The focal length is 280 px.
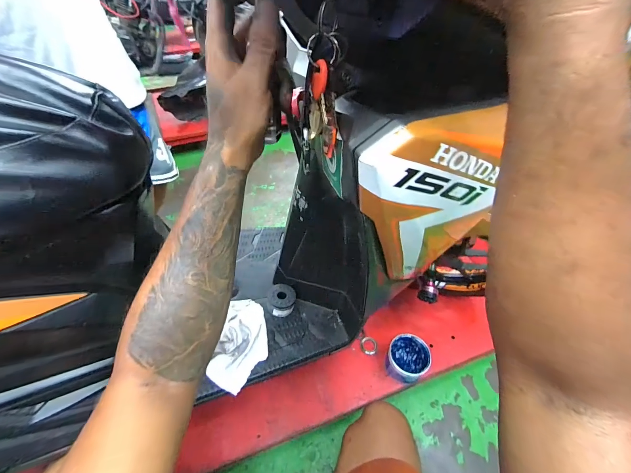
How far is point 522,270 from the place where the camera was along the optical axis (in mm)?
174

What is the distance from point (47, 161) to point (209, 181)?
0.149 m

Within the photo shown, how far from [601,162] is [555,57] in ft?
0.185

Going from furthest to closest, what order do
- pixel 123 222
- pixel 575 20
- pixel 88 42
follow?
pixel 88 42
pixel 123 222
pixel 575 20

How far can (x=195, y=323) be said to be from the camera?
0.279m

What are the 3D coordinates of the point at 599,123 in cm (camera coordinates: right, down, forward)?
(13.6, -5.5, 13.6)

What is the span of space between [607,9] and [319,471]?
964mm

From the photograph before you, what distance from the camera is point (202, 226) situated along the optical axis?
269 mm

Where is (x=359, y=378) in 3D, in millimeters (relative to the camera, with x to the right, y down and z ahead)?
(120, 387, 766)

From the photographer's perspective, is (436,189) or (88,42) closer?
(436,189)

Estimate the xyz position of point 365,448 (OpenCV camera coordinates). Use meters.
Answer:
(0.100, 0.426, 0.566)

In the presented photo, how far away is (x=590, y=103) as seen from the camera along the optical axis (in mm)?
132

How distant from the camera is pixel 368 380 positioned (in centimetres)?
76.4

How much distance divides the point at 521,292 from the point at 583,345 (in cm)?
4.2

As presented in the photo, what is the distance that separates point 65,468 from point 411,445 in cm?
58.4

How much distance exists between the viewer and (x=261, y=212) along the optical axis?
4.579ft

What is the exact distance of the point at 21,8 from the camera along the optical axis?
1.784ft

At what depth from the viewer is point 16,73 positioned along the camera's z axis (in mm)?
262

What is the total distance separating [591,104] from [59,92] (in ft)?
1.371

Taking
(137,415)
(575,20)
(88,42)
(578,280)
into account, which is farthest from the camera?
(88,42)

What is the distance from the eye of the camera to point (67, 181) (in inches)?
10.82

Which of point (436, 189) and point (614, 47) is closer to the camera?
point (614, 47)

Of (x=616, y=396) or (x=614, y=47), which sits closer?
(x=614, y=47)
